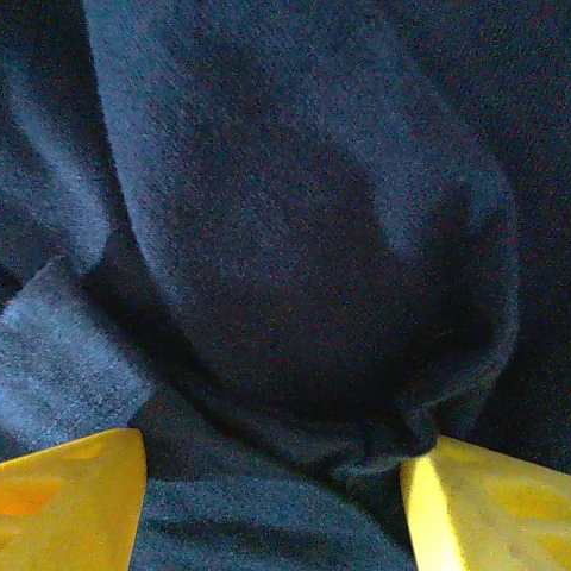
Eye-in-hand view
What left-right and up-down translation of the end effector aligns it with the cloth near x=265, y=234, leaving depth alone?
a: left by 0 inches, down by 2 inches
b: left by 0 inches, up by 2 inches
b
